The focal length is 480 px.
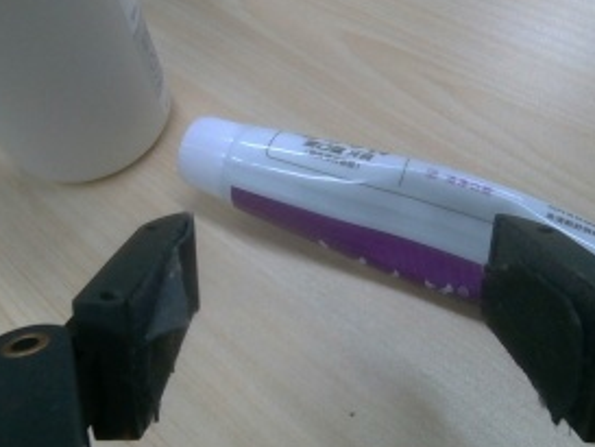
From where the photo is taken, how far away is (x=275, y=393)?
0.146m

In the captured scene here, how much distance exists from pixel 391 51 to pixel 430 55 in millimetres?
18

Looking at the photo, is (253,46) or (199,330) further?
(253,46)

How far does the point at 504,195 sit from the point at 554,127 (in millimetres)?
72

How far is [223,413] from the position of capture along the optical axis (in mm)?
144

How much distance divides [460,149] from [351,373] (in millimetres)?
97

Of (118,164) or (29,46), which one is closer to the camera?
(29,46)

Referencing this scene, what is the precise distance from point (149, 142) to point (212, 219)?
0.043 metres

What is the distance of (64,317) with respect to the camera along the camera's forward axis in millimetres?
163

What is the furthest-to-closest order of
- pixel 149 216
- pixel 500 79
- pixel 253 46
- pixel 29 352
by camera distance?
pixel 253 46
pixel 500 79
pixel 149 216
pixel 29 352

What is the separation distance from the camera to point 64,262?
6.83 inches

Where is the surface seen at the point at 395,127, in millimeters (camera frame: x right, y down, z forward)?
(40, -39, 193)

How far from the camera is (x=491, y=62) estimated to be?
20.7cm

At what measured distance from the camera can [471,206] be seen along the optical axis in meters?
0.139

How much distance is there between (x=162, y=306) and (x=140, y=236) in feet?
0.054

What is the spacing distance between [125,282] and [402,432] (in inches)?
3.98

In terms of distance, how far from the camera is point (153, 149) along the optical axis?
19.6 centimetres

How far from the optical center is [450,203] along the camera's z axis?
141mm

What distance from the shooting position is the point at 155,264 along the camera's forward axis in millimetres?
78

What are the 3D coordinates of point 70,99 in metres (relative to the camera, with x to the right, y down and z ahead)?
(-0.074, -0.041, 0.153)

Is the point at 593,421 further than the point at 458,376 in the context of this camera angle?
No

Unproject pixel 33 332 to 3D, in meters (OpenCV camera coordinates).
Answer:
(-0.038, 0.016, 0.068)

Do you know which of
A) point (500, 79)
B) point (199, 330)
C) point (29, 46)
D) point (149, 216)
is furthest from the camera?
point (500, 79)
